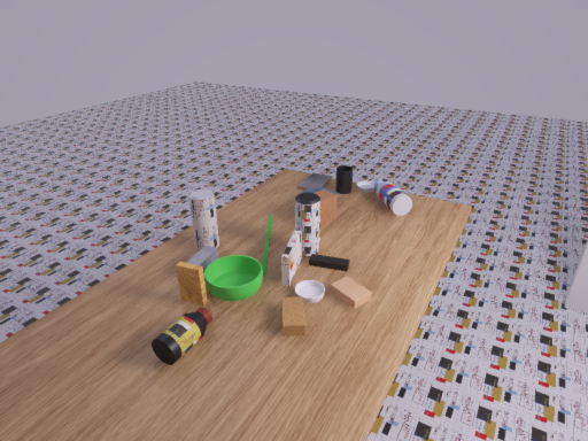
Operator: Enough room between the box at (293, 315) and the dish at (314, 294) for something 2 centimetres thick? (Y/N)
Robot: N
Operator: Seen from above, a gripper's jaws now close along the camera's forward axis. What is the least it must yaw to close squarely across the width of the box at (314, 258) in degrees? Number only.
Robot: 17
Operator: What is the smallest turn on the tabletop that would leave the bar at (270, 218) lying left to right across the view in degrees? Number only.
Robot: 89
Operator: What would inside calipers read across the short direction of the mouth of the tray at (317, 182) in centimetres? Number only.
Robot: 6
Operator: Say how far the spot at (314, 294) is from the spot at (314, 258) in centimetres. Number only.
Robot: 10
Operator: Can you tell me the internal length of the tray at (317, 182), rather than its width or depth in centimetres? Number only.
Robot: 11
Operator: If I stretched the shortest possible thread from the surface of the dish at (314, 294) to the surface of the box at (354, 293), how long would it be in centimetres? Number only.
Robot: 1
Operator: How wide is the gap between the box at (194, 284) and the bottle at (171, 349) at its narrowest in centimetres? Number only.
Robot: 5
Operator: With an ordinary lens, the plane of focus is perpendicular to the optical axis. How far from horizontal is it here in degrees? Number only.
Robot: 62
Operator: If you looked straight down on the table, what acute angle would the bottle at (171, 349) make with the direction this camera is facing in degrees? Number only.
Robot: 30
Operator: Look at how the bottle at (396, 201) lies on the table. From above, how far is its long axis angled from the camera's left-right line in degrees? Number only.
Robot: 76
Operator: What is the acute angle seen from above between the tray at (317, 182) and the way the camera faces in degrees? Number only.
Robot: 26
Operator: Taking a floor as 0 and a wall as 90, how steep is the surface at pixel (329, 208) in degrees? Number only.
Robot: 90
